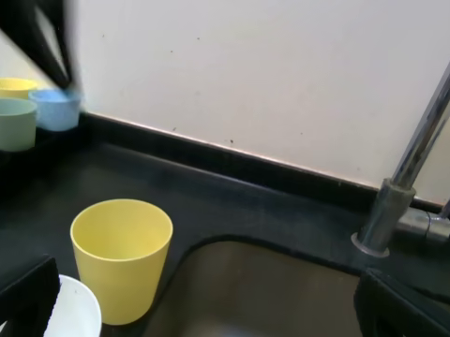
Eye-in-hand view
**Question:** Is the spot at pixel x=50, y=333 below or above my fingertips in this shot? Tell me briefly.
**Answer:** In the shot, the spot at pixel x=50, y=333 is below the fingertips.

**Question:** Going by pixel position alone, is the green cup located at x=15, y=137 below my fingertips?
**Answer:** No.

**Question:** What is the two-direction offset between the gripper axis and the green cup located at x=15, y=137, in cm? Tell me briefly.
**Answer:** The gripper should go 26.3cm left and 8.0cm down.

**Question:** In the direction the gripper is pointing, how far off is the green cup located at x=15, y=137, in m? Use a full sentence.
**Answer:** The gripper's remaining advance to be level with the green cup located at x=15, y=137 is 0.305m.

